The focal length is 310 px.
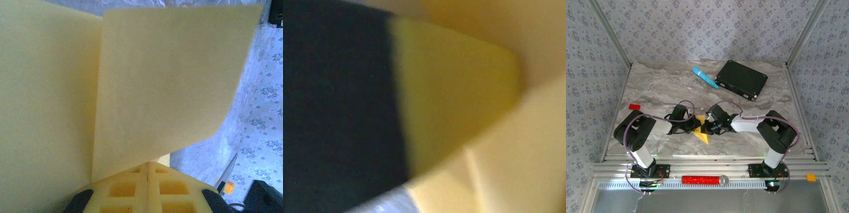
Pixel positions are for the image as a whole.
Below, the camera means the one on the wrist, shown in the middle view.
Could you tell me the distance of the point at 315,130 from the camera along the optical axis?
0.207ft

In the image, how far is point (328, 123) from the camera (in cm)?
6.3

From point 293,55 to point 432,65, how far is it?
0.028 metres

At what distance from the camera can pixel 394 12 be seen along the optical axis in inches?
4.67

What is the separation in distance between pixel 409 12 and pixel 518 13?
0.042 meters

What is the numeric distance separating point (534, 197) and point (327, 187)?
2.47 inches

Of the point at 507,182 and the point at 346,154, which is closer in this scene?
the point at 346,154

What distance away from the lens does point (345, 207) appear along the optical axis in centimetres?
6.6

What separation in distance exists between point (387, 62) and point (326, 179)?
0.093ft

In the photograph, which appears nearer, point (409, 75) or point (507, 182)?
point (409, 75)

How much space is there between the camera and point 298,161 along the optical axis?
6.4 cm

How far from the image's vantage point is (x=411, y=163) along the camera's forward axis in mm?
64

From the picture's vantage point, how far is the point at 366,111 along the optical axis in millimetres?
62

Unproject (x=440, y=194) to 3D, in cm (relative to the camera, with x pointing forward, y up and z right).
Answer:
(12.1, -3.6, 0.6)

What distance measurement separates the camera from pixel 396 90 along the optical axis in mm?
62

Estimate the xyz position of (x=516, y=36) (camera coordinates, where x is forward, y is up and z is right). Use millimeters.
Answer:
(88, 19, 26)

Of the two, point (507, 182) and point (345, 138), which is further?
point (507, 182)

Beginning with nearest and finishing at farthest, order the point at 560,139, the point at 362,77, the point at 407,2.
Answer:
the point at 362,77 → the point at 560,139 → the point at 407,2

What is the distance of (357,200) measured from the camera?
2.58 inches

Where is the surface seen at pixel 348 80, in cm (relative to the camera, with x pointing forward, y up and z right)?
(6.2, 0.5, -1.5)

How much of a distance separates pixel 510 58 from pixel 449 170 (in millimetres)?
51

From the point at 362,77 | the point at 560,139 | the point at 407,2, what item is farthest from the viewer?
the point at 407,2
